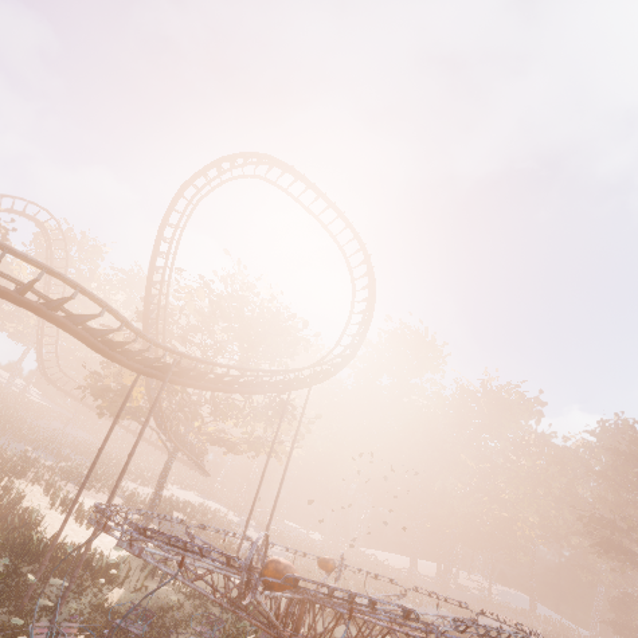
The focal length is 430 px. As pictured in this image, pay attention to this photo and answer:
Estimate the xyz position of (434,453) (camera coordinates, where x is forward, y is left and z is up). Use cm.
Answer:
(6369, -1765, -2052)

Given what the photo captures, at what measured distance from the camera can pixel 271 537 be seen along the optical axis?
5031cm

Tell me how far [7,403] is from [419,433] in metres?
53.0

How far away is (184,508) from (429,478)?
36.3 meters

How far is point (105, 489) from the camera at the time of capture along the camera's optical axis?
126ft

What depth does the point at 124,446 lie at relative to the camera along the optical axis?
70.2 meters

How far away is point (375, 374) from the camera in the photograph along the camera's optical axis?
79277 millimetres

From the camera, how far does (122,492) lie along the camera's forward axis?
1578 inches

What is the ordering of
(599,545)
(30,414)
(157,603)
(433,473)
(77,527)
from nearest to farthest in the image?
(157,603) → (77,527) → (599,545) → (30,414) → (433,473)

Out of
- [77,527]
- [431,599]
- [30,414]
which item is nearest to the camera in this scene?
[77,527]

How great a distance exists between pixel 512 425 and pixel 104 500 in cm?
6518

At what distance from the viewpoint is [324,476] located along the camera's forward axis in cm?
7023

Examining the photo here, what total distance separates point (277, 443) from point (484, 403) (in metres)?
48.8

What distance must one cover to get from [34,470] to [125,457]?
2461cm

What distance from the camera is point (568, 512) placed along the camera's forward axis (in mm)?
67335

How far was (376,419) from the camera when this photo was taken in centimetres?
6968

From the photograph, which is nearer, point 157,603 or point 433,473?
point 157,603

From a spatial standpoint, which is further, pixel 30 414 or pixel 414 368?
pixel 414 368

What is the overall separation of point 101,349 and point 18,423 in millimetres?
38715

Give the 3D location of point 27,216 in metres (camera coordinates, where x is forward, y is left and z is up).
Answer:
(44.80, 28.94, 10.02)

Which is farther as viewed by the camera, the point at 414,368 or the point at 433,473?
the point at 414,368

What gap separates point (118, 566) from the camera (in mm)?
20963

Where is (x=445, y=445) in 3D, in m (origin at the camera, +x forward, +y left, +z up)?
(63.80, -19.32, -19.36)
